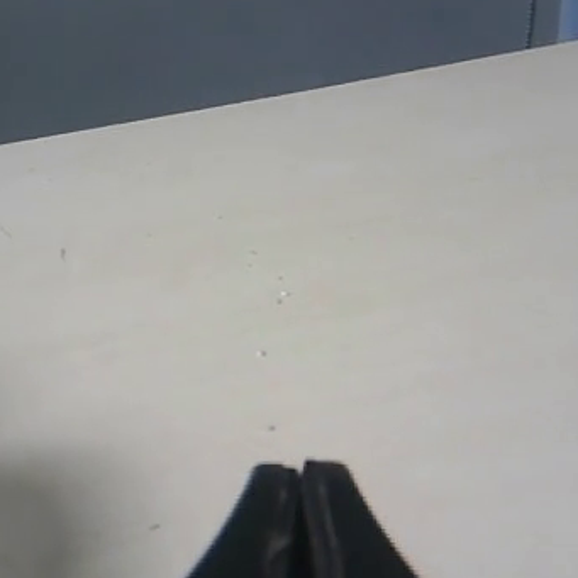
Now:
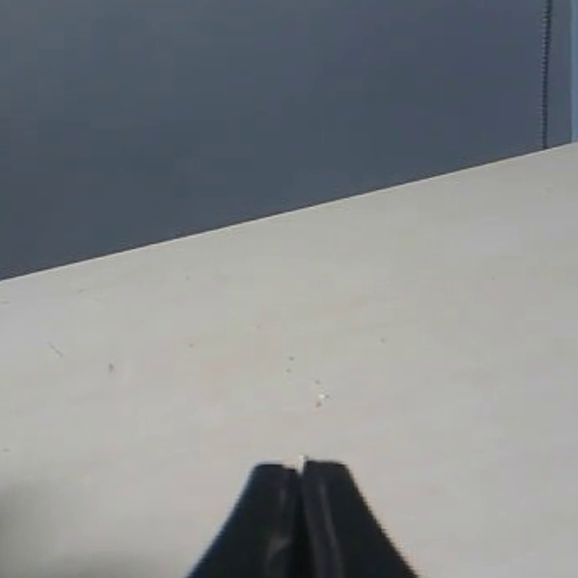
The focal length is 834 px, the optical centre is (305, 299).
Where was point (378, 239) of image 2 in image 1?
[352, 133]
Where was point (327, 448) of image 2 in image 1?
[289, 346]
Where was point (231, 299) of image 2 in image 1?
[194, 187]
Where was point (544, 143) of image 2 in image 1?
[530, 40]
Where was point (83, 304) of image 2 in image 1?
[36, 183]
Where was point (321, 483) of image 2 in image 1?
on the gripper
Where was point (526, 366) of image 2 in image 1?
[499, 272]
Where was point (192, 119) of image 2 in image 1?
out of view
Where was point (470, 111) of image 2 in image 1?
[454, 4]
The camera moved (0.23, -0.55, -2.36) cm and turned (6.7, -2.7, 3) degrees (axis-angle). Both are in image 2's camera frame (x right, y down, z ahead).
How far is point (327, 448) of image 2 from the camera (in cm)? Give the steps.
Same point in image 1: (289, 346)
Lens distortion: small
Without the rotation = (289, 346) rotated by (-6.7, 2.7, -3) degrees = (333, 445)
Parallax in x = 333 - 327 = 6 px, too small to triangulate
Depth ≈ 43.6 cm
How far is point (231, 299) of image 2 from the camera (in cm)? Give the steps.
Same point in image 1: (194, 187)
Lens distortion: small
Without the rotation = (194, 187) rotated by (-6.7, 2.7, -3) degrees = (231, 290)
Parallax in y = 290 - 299 = -9 px, too small to triangulate
Depth ≈ 59.7 cm
